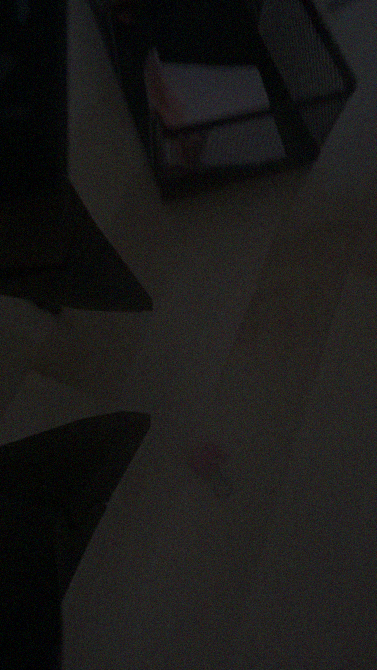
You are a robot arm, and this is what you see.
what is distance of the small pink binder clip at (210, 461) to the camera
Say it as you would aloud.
seven inches

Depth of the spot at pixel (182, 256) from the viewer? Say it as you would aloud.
eight inches

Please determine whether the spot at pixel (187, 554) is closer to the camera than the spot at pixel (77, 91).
yes

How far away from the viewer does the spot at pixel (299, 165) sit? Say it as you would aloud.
eight inches

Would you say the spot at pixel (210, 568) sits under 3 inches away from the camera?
no

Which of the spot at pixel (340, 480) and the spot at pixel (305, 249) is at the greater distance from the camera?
the spot at pixel (305, 249)

